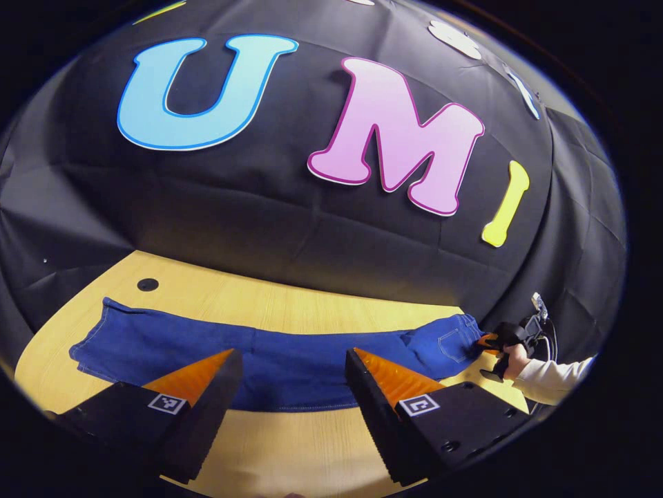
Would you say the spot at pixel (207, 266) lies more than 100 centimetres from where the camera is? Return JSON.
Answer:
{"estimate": false}
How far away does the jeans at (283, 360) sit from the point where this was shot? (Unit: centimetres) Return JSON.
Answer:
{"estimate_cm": 31.3}
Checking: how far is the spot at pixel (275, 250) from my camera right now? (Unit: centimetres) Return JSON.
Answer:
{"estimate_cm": 46.2}
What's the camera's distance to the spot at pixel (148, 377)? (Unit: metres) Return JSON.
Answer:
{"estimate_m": 0.172}
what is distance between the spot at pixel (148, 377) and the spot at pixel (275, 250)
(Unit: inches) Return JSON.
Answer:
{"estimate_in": 14.6}
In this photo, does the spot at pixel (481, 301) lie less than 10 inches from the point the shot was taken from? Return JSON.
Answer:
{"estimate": false}
